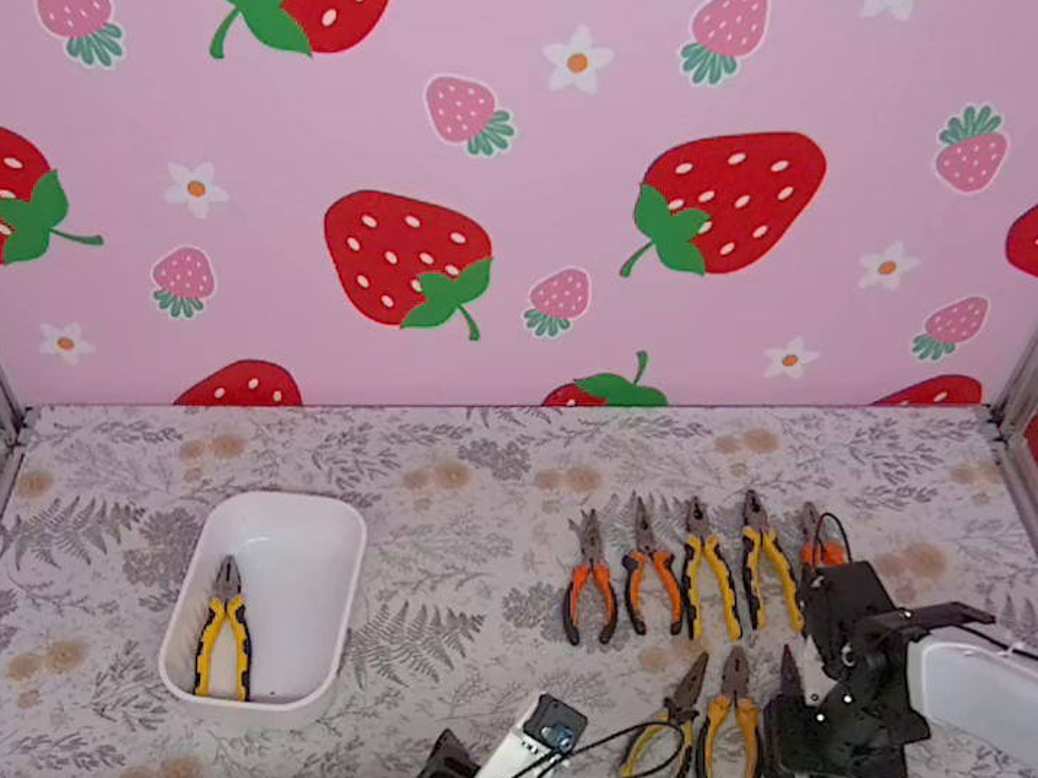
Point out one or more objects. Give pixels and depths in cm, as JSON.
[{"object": "white plastic storage box", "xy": [299, 557], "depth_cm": 109.1}, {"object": "orange black pliers in box", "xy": [632, 565], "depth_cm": 108.8}, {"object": "yellow black combination pliers", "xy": [228, 604], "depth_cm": 104.5}]
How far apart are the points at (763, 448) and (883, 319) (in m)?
0.19
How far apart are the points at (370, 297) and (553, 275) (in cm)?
20.0
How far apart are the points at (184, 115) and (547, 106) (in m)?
0.34
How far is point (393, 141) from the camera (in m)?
1.01
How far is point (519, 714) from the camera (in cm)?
72.2
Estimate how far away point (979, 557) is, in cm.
110.9
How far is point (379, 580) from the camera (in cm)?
109.1
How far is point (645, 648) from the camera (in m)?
1.03
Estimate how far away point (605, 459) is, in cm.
118.9
